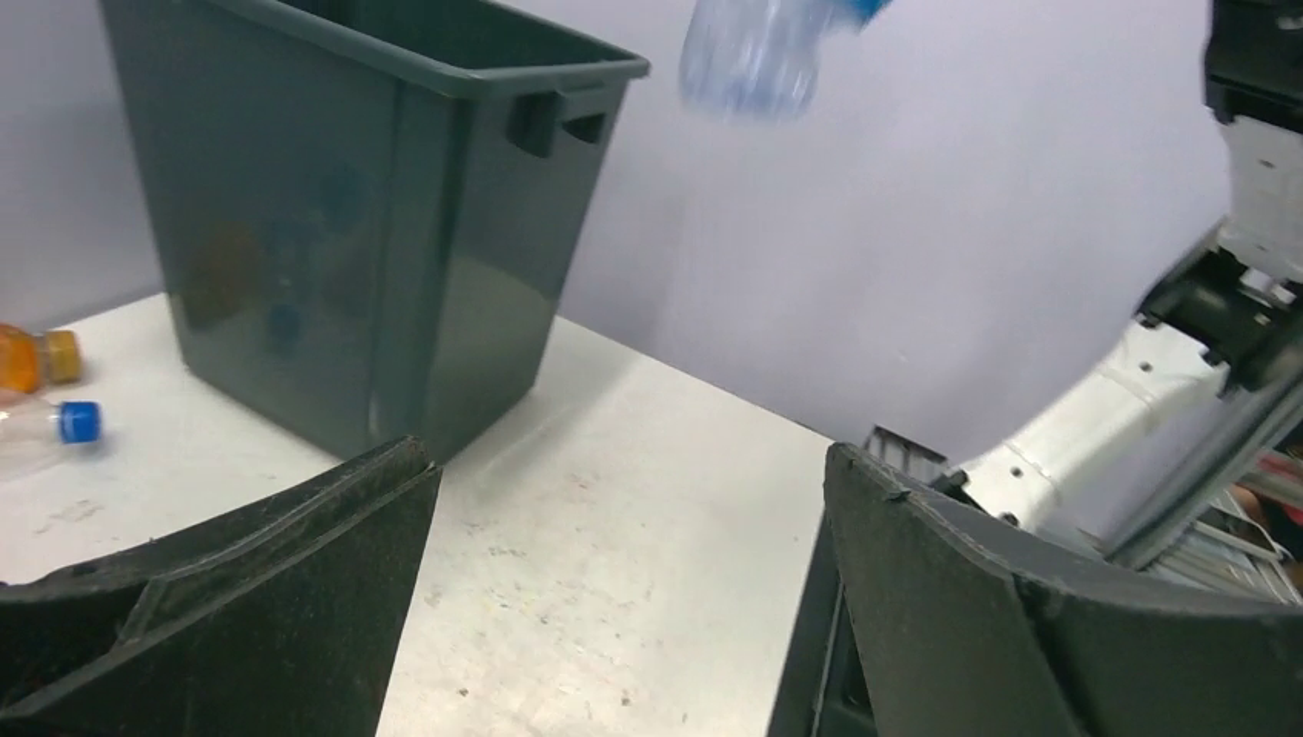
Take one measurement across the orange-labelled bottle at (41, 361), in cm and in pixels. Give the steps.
True size: about 4.3 cm
Edges: (41, 333), (41, 387)
Apparent size = 387 - 333 = 54 px
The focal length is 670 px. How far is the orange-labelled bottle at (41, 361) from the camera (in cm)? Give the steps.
Distance from the camera = focal length * true size / apparent size = 670 * 4.3 / 54 = 53.4 cm
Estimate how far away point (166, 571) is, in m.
0.074
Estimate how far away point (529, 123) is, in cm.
42.6
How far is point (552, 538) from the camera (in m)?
0.554
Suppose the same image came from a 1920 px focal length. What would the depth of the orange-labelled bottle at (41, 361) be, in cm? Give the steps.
Distance from the camera = focal length * true size / apparent size = 1920 * 4.3 / 54 = 152.9 cm
